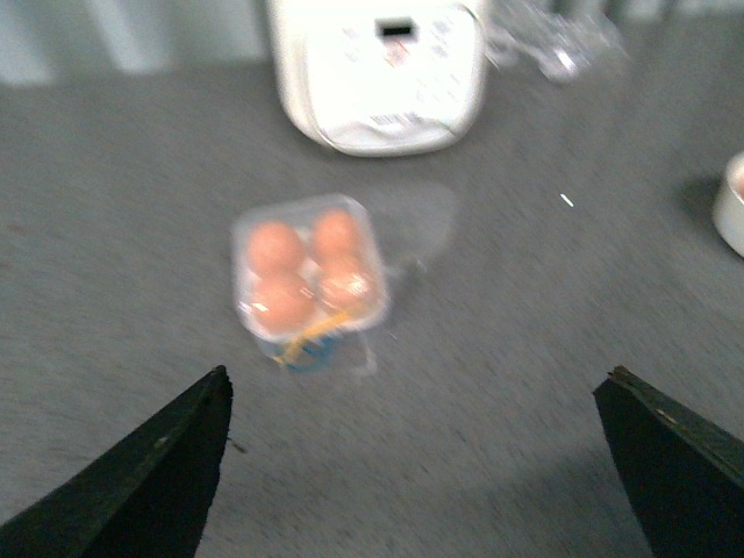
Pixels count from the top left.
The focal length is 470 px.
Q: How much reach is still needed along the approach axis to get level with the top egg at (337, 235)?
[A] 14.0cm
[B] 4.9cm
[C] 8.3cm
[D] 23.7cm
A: D
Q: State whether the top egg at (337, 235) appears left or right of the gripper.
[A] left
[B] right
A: A
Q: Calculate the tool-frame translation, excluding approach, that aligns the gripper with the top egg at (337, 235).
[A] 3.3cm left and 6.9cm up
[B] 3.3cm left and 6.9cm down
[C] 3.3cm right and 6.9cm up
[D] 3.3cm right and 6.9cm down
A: B
